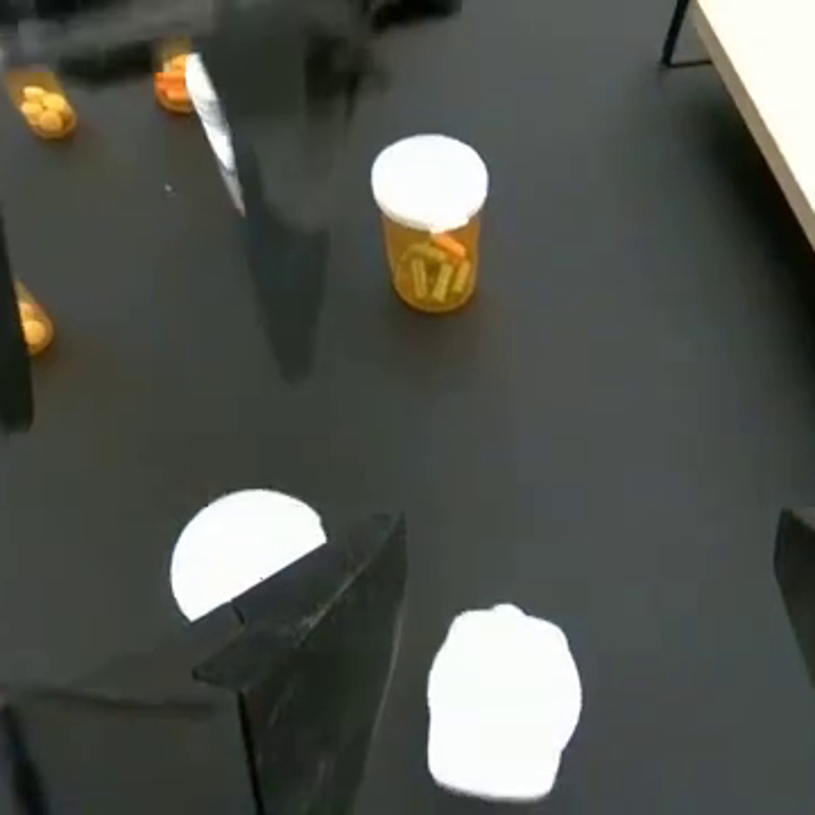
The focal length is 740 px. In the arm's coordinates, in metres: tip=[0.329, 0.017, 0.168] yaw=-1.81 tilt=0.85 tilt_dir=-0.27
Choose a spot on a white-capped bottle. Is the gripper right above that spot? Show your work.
White-capped bottle: pixel (503, 696)
Spot straight below the gripper: (545, 654)
Error right in the picture ≈ -0.011 m
Error up in the picture ≈ -0.011 m
Picture right, in the arm's axes = (cos(yaw), sin(yaw)) = (cos(-1.81), sin(-1.81)) = (-0.237, -0.972)
Picture up, in the arm's axes = (-sin(yaw), cos(yaw)) = (0.972, -0.237)
Move = error right · picture right + error up · picture up = -0.011 · (-0.237, -0.972) + (-0.011) · (0.972, -0.237) = (-0.008, 0.013) m
New position = tip + move = (0.329, 0.017) + (-0.008, 0.013) = (0.321, 0.030) m
Length of the move = √((-0.008)² + 0.013²) = 0.015 m
Lined up (within 0.02 m)? 0.015 < 0.02, so yes
